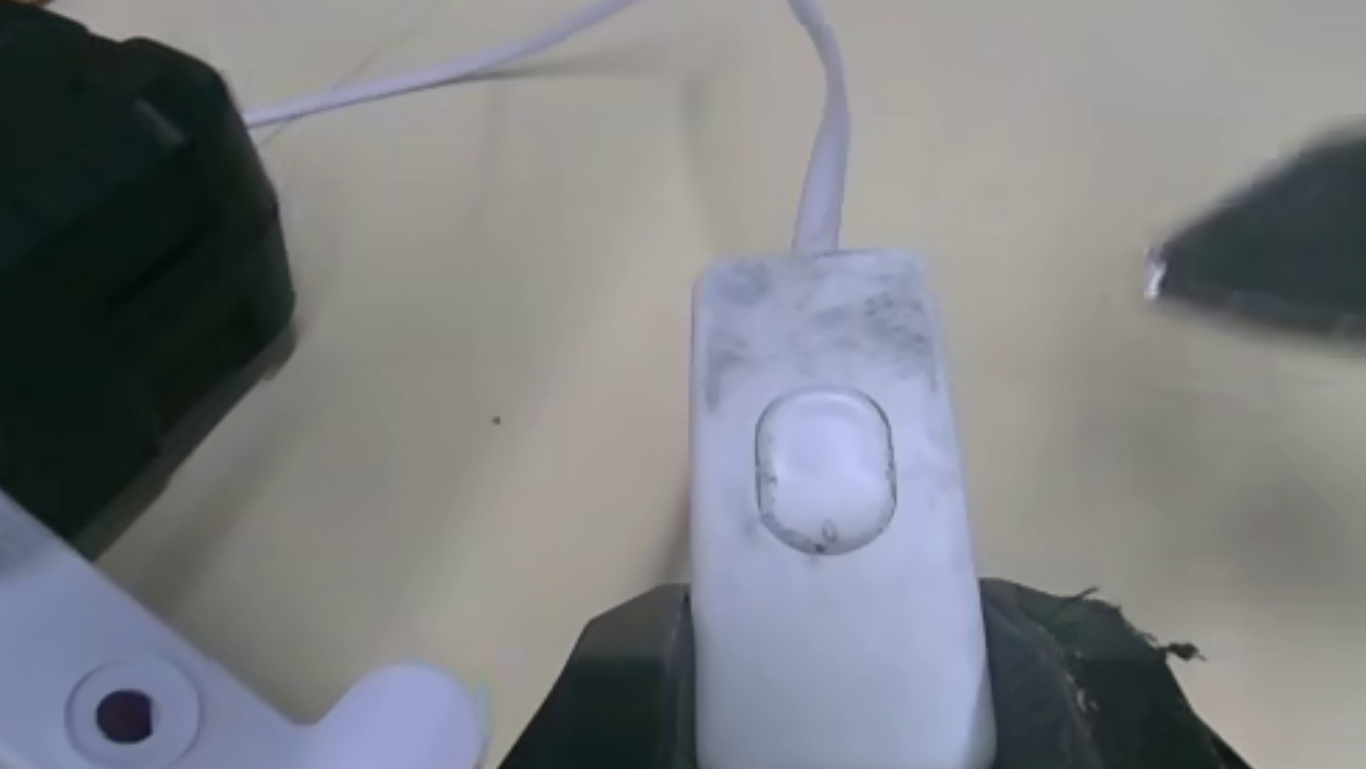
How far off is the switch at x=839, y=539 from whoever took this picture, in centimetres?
9.1 centimetres.

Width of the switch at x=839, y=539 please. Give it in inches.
0.5 inches.

